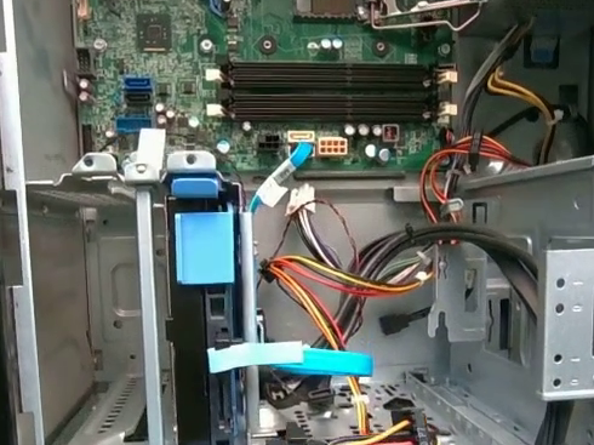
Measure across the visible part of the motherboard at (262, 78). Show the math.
True size ≈ 22.4 cm
Opposite edges: (76, 78), (435, 78)
Size in the image = 435 − 76 = 359 px
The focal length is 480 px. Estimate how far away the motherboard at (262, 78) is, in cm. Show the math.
Depth = focal length × true size ÷ size in the image = 480 × 22.4 ÷ 359 = 29.9 cm
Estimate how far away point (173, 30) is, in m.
0.297
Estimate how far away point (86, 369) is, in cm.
29.1
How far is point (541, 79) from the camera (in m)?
0.334
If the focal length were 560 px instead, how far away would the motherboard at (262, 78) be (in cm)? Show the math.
Depth = focal length × true size ÷ size in the image = 560 × 22.4 ÷ 359 = 34.9 cm
